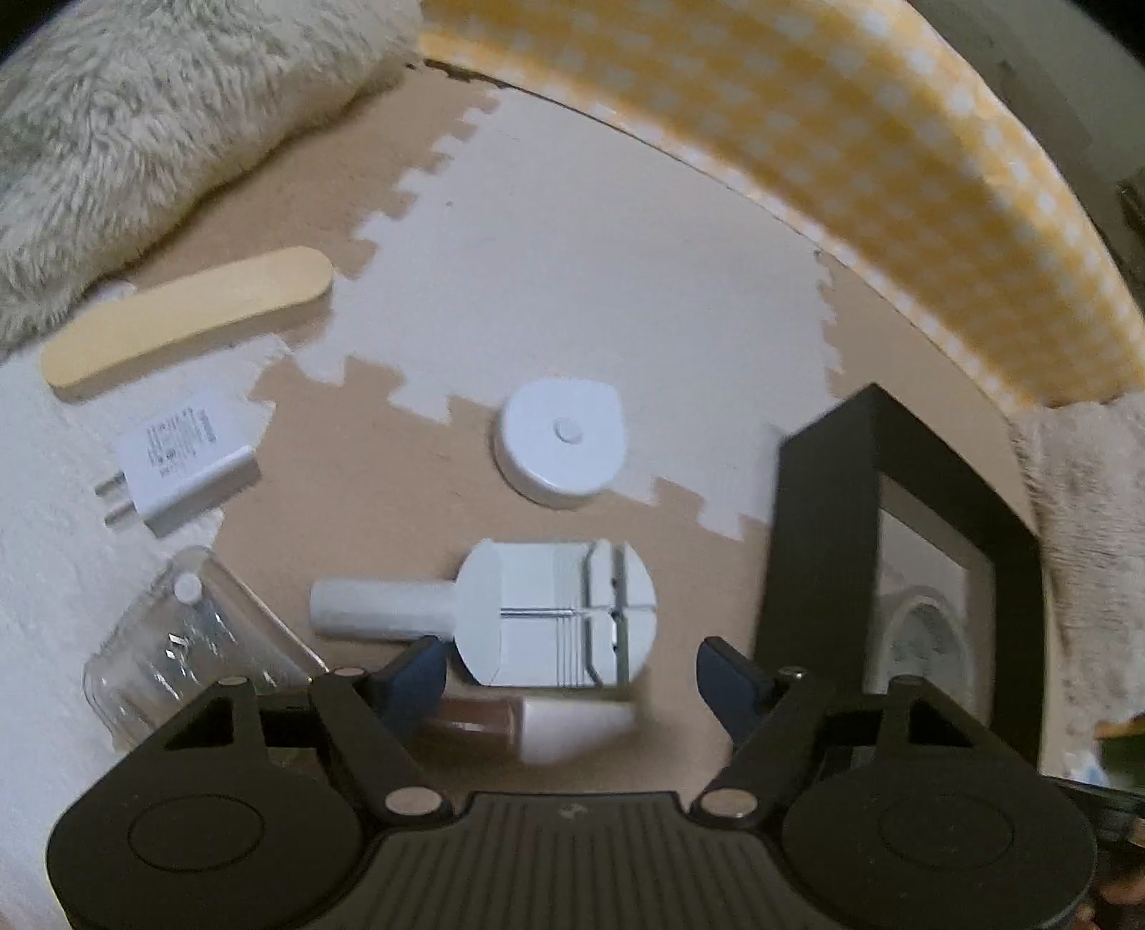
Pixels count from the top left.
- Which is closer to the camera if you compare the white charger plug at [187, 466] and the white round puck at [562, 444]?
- the white charger plug
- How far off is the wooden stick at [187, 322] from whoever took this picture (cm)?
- 16.1 cm
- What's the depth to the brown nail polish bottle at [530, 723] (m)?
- 0.152 m
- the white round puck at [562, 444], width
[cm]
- 5.3 cm
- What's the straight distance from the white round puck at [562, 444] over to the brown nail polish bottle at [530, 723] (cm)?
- 10.4 cm
